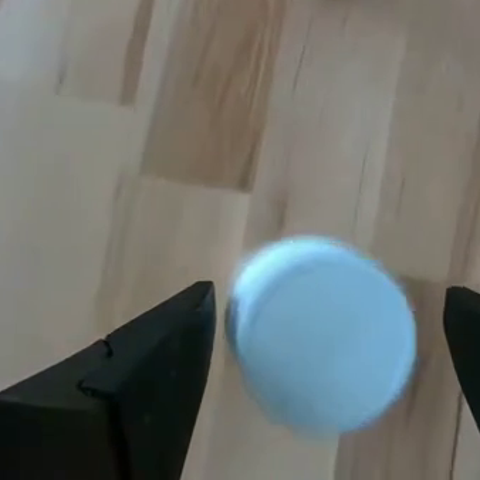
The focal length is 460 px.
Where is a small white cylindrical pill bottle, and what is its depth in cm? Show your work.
Location: (323, 334)
Endpoints: (229, 335), (415, 335)
Apparent size = 415 - 229 = 186 px
Physical size ≈ 3.6 cm
Depth = focal length · physical size / apparent size = 460 · 3.6 / 186 = 8.9 cm
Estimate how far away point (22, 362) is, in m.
0.15
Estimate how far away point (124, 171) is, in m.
0.15
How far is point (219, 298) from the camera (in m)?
0.15
